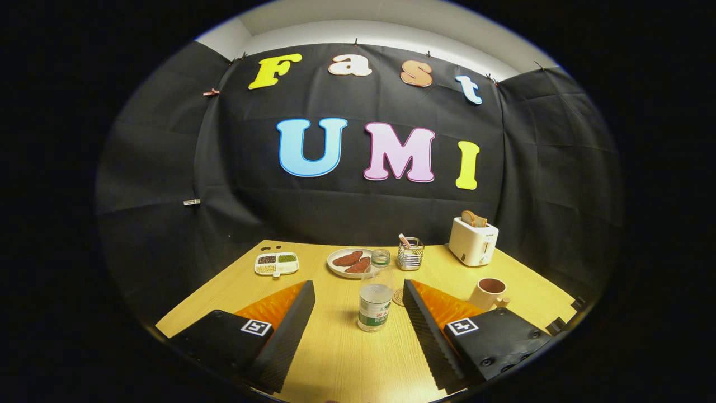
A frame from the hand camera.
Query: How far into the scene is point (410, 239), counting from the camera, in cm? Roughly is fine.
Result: 63 centimetres.
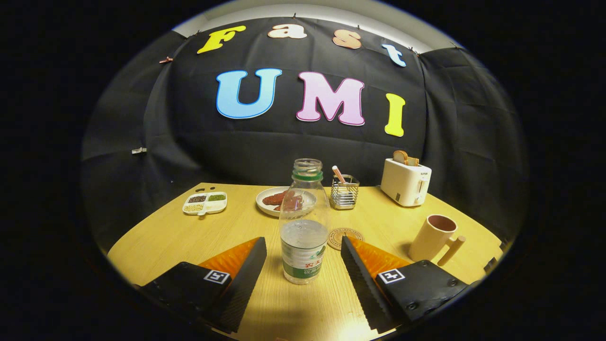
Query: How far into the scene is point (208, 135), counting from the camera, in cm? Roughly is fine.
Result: 59 centimetres.
